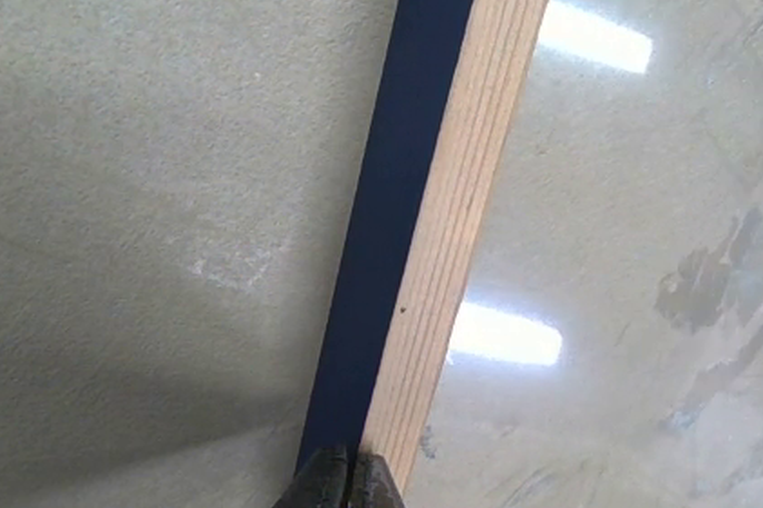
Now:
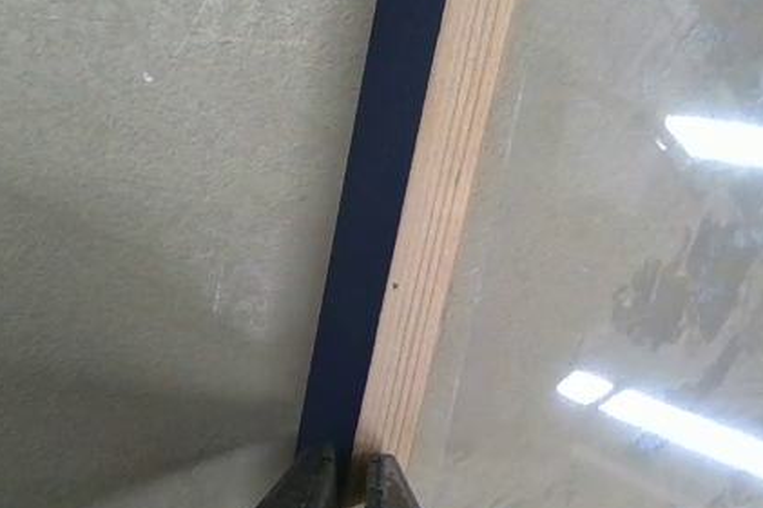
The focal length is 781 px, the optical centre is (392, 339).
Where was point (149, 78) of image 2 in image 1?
[260, 75]
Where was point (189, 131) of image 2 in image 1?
[292, 125]
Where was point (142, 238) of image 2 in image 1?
[242, 226]
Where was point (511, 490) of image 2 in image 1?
[550, 462]
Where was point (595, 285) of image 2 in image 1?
[645, 272]
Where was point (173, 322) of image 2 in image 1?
[263, 304]
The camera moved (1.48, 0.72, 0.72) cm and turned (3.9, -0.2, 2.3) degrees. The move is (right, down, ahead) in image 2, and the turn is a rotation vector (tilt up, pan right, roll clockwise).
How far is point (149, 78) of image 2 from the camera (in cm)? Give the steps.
Match in image 1: (260, 75)
Lens distortion: small
With the camera's turn undone = (260, 75) rotated by (-3.9, 0.2, -2.3) degrees = (256, 138)
Disparity in x = 256 - 149 = 107 px
Pixels from centre = 256 - 392 = -136 px
Depth = (focal length * move right - pixels from centre * move ahead) / disparity = (781 * 1.48 - (-136) * 0.72) / 107 = (1155.88 - (-97.92)) / 107 = 1253.8 / 107 = 11.7 cm
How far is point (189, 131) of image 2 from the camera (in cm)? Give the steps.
Match in image 1: (292, 125)
Lens distortion: small
With the camera's turn undone = (292, 125) rotated by (-3.9, 0.2, -2.3) degrees = (289, 185)
Disparity in x = 289 - 189 = 100 px
Pixels from centre = 289 - 392 = -103 px
Depth = (focal length * move right - pixels from centre * move ahead) / disparity = (781 * 1.48 - (-103) * 0.72) / 100 = (1155.88 - (-74.16)) / 100 = 1230.04 / 100 = 12.3 cm
